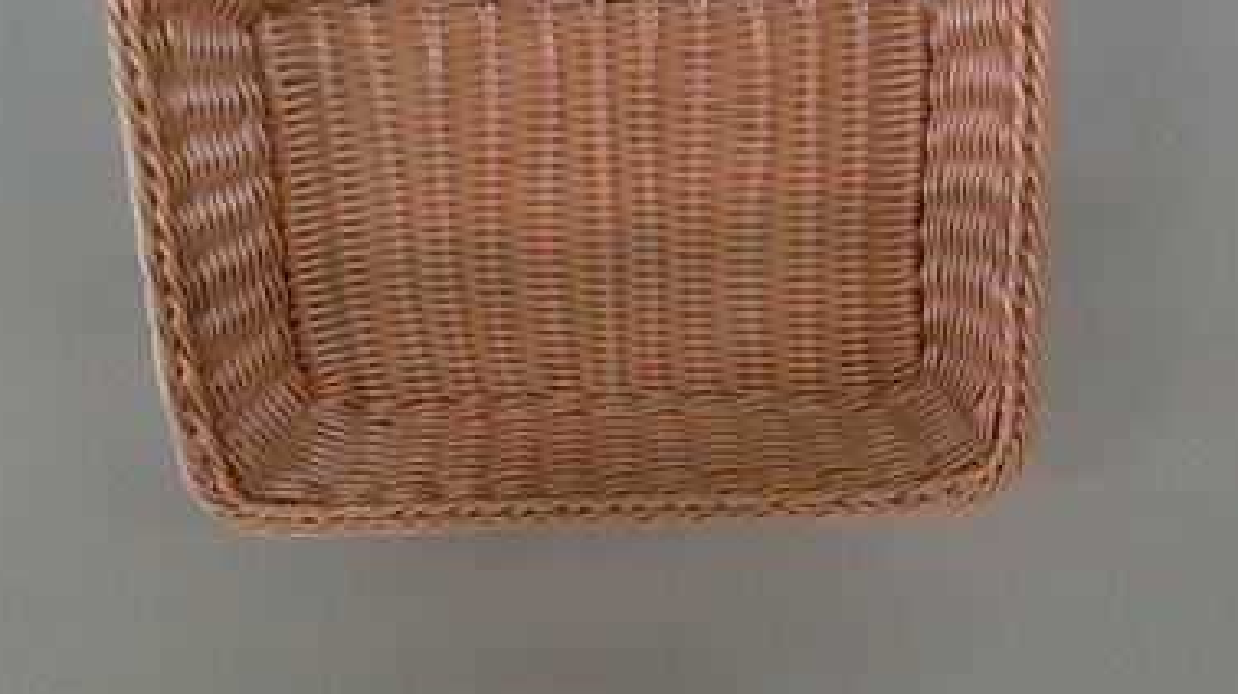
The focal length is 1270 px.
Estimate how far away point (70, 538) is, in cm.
57.2
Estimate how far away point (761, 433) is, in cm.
54.5
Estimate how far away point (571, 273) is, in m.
0.546
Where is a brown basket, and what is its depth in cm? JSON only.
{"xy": [561, 207], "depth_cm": 53.8}
